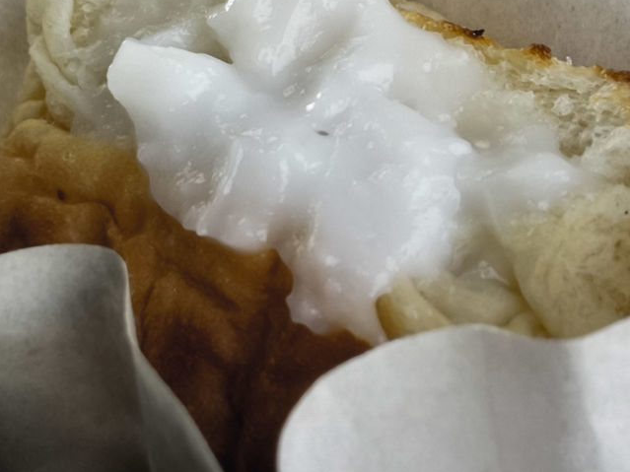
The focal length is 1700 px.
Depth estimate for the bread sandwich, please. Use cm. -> ~19.8 centimeters
